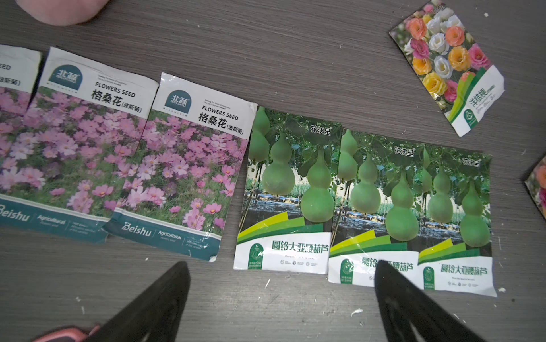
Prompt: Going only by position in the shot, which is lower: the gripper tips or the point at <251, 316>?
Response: The point at <251, 316>.

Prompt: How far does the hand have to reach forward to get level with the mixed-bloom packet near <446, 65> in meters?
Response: ~0.24 m.

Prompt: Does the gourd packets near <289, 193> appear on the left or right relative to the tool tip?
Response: Right.

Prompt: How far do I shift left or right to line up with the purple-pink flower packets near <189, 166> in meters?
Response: Left: 0.10 m.

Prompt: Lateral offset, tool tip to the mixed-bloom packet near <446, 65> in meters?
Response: Right: 0.24 m.

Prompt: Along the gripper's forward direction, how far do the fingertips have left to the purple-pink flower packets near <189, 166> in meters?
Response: ~0.12 m.

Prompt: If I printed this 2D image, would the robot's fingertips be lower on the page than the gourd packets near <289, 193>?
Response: Yes.

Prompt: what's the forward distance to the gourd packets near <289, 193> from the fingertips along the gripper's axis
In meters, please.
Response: ~0.12 m.

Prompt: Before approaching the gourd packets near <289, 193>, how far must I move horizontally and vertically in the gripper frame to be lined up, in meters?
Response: Right: 0.01 m, down: 0.04 m.

